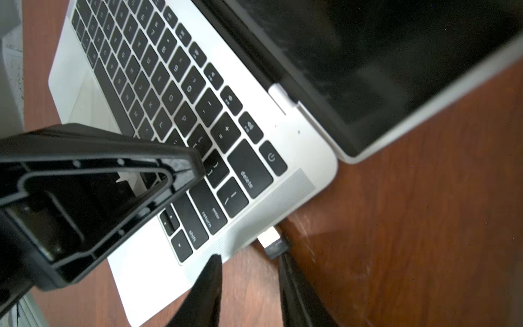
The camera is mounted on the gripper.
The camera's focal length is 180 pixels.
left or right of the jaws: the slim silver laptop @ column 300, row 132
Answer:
Right
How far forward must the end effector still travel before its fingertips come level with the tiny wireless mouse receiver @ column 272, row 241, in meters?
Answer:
0.006m
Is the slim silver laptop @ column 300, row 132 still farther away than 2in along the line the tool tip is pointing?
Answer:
No
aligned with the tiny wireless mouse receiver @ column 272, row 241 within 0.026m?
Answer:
Yes
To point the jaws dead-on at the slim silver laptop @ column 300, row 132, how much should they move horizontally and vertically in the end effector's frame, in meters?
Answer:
Right: 0.020m; up: 0.061m
